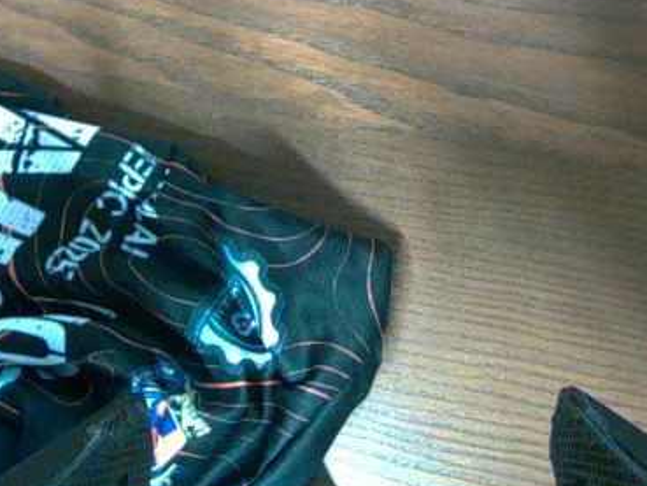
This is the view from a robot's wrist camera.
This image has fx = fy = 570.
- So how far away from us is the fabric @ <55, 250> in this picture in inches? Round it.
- 9 inches
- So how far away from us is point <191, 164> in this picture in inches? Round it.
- 9 inches
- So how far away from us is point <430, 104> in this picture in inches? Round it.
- 10 inches
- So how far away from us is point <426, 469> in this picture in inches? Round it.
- 9 inches
